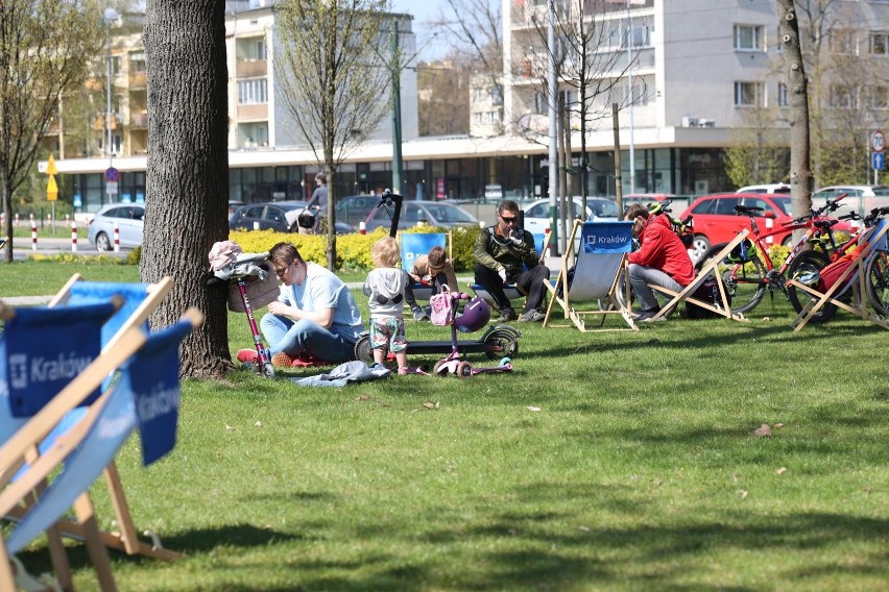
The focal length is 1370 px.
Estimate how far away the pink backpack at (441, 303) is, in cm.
1041.4
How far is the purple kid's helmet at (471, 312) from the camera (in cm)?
1101.6
